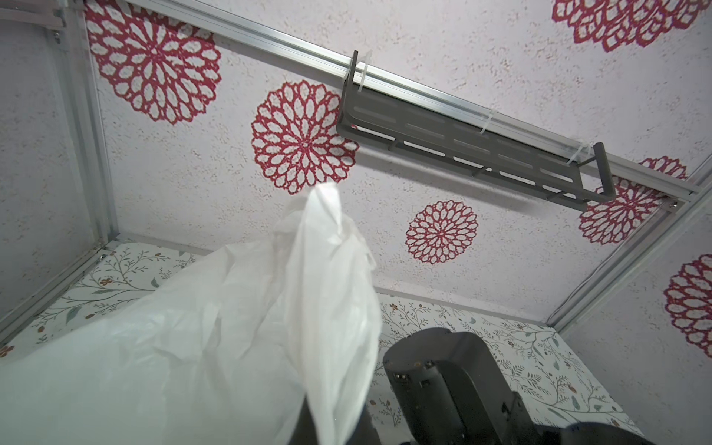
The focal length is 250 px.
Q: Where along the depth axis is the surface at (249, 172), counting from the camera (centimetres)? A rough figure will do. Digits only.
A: 51
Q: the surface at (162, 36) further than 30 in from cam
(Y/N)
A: N
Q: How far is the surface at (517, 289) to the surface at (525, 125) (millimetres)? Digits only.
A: 445
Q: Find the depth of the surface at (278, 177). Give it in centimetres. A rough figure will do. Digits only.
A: 52
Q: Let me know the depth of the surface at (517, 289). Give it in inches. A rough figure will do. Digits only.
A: 27
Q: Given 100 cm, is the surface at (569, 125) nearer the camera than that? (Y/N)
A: Y
